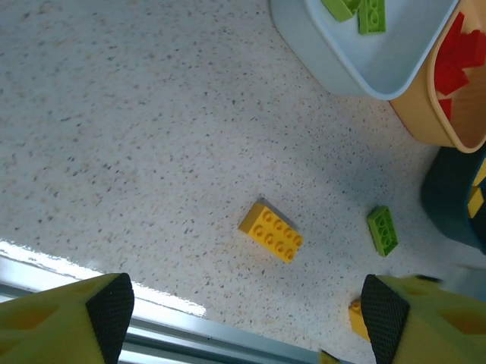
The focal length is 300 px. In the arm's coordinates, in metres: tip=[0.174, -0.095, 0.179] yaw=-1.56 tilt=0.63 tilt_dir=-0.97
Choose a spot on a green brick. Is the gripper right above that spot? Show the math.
Green brick: pixel (343, 10)
Going straight down, the gripper lands at: (138, 199)
Offset right in the picture ≈ 0.200 m
Offset up in the picture ≈ 0.176 m
Picture right, in the arm's axes = (cos(yaw), sin(yaw)) = (cos(-1.56), sin(-1.56)) = (0.011, -1.000)
Picture up, in the arm's axes = (-sin(yaw), cos(yaw)) = (1.000, 0.011)
Move = offset right × picture right + offset up × picture up = 0.200 × (0.011, -1.000) + 0.176 × (1.000, 0.011) = (0.178, -0.198) m
New position = tip + move = (0.174, -0.095) + (0.178, -0.198) = (0.352, -0.293) m
Length of the move = √(0.178² + (-0.198)²) = 0.266 m
Lined up (within 0.02 m)? 0.266 ≥ 0.02, so no
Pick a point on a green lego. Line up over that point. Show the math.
Green lego: pixel (380, 221)
Going straight down, the gripper lands at: (138, 199)
Offset right in the picture ≈ 0.299 m
Offset up in the picture ≈ -0.058 m
Picture right, in the arm's axes = (cos(yaw), sin(yaw)) = (cos(-1.56), sin(-1.56)) = (0.011, -1.000)
Picture up, in the arm's axes = (-sin(yaw), cos(yaw)) = (1.000, 0.011)
Move = offset right × picture right + offset up × picture up = 0.299 × (0.011, -1.000) + (-0.058) × (1.000, 0.011) = (-0.055, -0.300) m
New position = tip + move = (0.174, -0.095) + (-0.055, -0.300) = (0.119, -0.395) m
Length of the move = √((-0.055)² + (-0.300)²) = 0.305 m
Lined up before moving (within 0.02 m)? 0.305 ≥ 0.02, so no
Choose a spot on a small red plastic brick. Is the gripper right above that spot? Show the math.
Small red plastic brick: pixel (449, 77)
Going straight down, the gripper lands at: (138, 199)
Offset right in the picture ≈ 0.390 m
Offset up in the picture ≈ 0.130 m
Picture right, in the arm's axes = (cos(yaw), sin(yaw)) = (cos(-1.56), sin(-1.56)) = (0.011, -1.000)
Picture up, in the arm's axes = (-sin(yaw), cos(yaw)) = (1.000, 0.011)
Move = offset right × picture right + offset up × picture up = 0.390 × (0.011, -1.000) + 0.130 × (1.000, 0.011) = (0.134, -0.389) m
New position = tip + move = (0.174, -0.095) + (0.134, -0.389) = (0.308, -0.484) m
Length of the move = √(0.134² + (-0.389)²) = 0.411 m
Lined up (within 0.02 m)? 0.411 ≥ 0.02, so no
